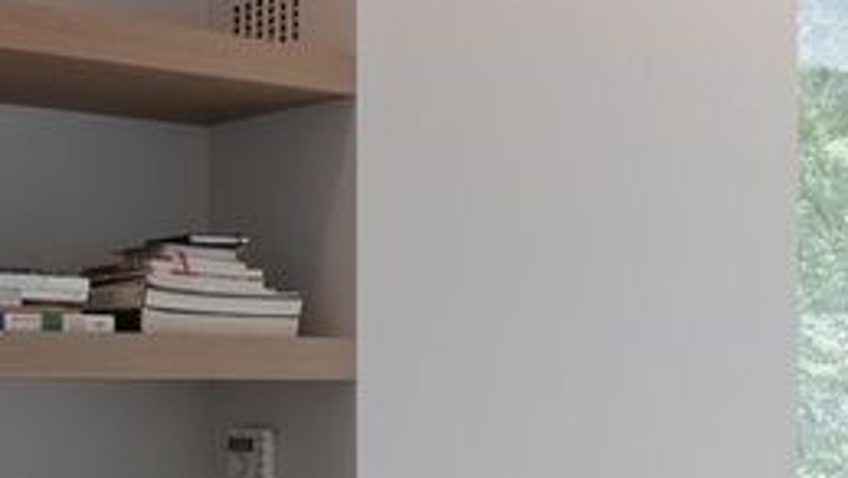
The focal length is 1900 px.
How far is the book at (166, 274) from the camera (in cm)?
257.6
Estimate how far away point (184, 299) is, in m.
2.572
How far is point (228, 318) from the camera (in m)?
2.586
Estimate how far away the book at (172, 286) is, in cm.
255.8
